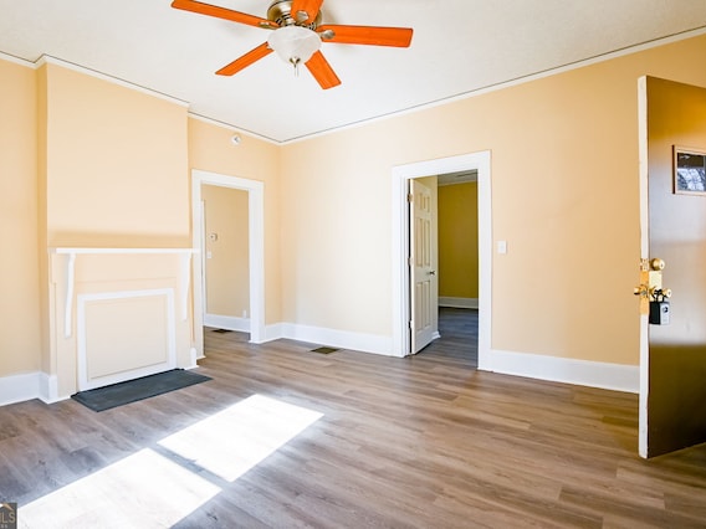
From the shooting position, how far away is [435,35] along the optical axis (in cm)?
281

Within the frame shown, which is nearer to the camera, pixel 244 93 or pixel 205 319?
pixel 244 93

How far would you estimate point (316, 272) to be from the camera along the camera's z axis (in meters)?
5.12

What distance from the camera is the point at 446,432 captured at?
2.51 metres

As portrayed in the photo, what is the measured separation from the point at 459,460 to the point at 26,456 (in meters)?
2.58

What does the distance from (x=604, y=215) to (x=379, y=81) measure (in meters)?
2.34

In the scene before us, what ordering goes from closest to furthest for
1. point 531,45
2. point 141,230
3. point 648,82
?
point 648,82, point 531,45, point 141,230

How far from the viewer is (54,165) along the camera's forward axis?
9.70 feet

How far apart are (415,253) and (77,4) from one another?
12.3 ft

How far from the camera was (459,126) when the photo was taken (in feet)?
13.0

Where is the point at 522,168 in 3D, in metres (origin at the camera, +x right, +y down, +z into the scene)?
(1.63, -0.93, 3.63)

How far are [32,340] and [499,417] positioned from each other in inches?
152

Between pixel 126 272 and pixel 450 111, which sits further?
pixel 450 111

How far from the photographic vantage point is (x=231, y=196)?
237 inches

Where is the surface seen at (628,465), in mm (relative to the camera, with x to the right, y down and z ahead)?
(1530, 1120, 2129)

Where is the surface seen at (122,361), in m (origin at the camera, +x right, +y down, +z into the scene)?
(-2.19, 0.93, 3.38)

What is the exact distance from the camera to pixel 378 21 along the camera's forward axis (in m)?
2.64

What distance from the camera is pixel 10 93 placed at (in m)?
2.92

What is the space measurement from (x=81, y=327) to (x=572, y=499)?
3713 millimetres

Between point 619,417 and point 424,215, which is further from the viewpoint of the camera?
point 424,215

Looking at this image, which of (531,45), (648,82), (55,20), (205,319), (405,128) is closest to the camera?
(648,82)

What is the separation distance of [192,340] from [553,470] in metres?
3.49

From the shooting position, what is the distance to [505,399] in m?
3.10
